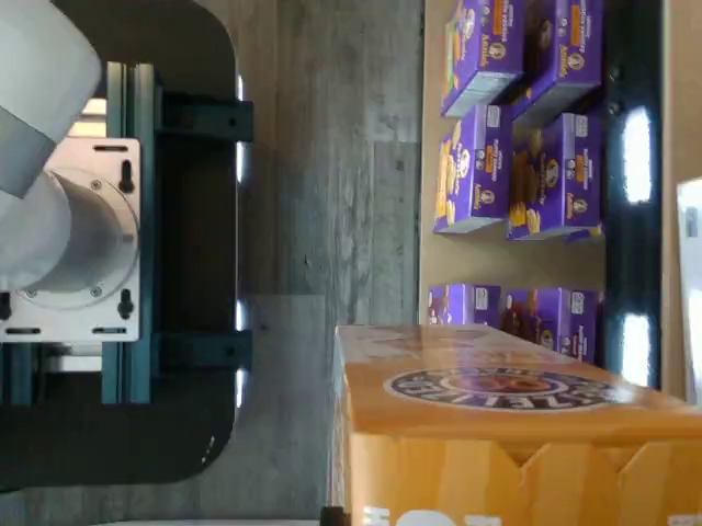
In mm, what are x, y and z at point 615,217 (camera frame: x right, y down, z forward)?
(149, -34, 388)

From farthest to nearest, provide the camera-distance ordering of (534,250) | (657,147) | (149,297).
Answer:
(534,250), (149,297), (657,147)

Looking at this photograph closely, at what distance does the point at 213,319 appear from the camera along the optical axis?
0.701 metres

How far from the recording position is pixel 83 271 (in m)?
0.571

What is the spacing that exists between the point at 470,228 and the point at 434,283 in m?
0.115

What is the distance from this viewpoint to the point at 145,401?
0.634 meters

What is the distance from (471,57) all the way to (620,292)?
53.4 centimetres

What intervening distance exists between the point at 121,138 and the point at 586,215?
1.773ft

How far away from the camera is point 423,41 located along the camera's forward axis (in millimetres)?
1052

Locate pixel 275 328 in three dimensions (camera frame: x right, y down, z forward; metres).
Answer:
(-0.133, 0.084, 1.038)

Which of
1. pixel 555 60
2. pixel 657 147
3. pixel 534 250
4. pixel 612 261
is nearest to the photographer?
pixel 657 147

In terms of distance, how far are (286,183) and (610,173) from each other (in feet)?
2.335

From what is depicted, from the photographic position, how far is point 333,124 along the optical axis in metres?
1.064

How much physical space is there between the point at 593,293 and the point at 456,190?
0.702 ft

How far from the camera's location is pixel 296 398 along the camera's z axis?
40.82 inches

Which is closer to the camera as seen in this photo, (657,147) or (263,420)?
(657,147)

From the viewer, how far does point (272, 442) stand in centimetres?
103.0

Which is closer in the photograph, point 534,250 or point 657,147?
point 657,147

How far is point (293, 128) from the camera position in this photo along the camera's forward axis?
1057 mm

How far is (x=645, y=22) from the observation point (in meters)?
0.367

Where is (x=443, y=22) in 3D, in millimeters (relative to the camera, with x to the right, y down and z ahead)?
(127, -384, 1012)

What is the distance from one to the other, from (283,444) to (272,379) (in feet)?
0.333

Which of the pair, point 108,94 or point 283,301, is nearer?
point 108,94
